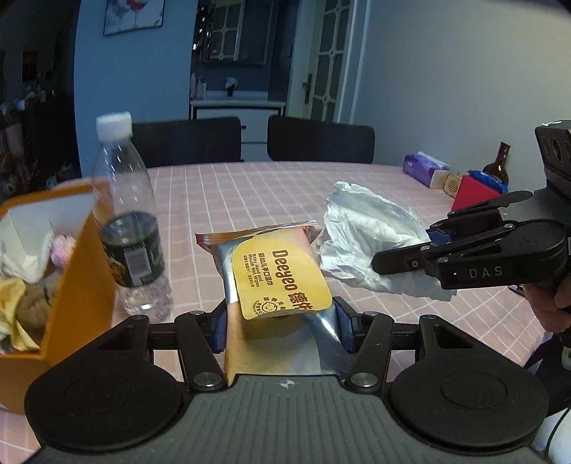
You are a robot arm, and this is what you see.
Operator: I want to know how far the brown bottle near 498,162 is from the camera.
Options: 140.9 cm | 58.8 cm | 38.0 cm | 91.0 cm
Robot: 58.8 cm
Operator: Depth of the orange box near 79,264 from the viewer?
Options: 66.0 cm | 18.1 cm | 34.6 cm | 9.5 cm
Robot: 18.1 cm
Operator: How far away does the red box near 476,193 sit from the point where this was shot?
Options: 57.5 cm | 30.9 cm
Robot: 57.5 cm
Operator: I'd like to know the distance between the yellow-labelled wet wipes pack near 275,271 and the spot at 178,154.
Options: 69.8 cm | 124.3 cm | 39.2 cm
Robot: 69.8 cm
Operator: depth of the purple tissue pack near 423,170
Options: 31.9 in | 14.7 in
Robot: 31.9 in
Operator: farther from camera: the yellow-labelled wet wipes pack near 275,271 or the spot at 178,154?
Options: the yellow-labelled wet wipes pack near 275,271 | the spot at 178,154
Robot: the spot at 178,154
